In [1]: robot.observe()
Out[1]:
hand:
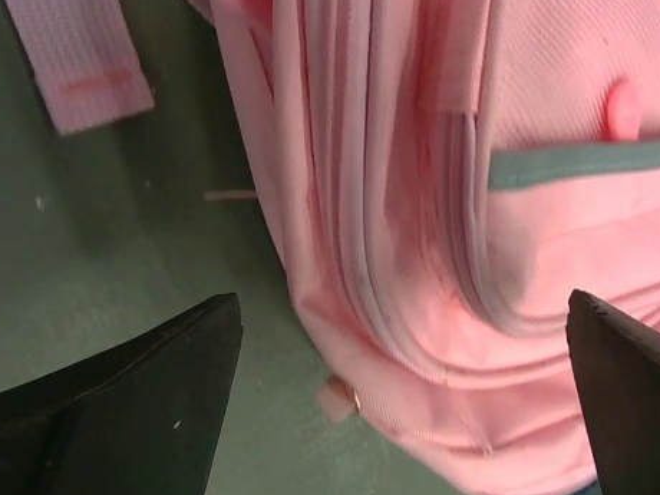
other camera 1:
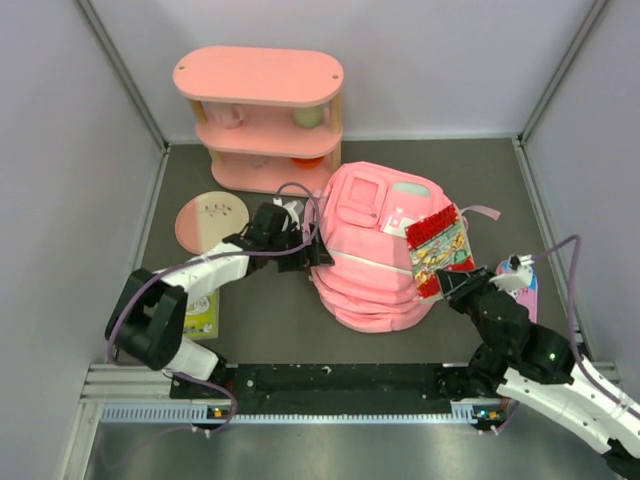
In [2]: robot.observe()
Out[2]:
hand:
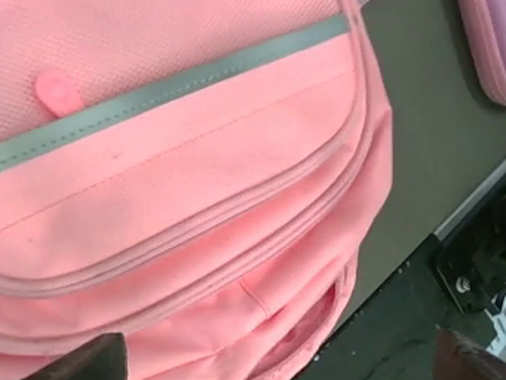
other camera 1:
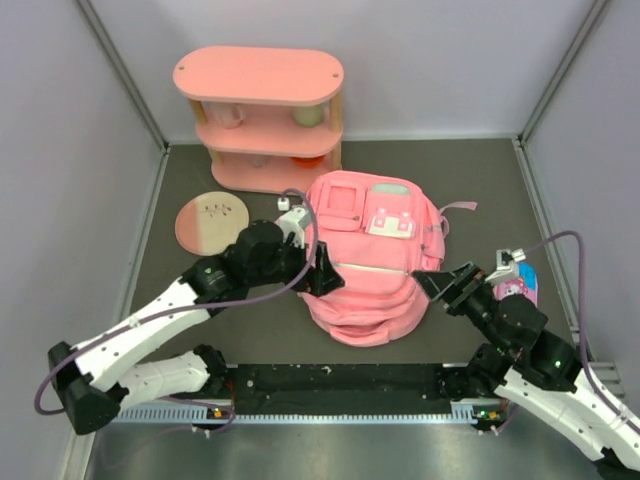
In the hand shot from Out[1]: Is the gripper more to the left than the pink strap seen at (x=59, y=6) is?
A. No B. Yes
A.
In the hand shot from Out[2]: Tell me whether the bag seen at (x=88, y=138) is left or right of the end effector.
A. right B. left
B.
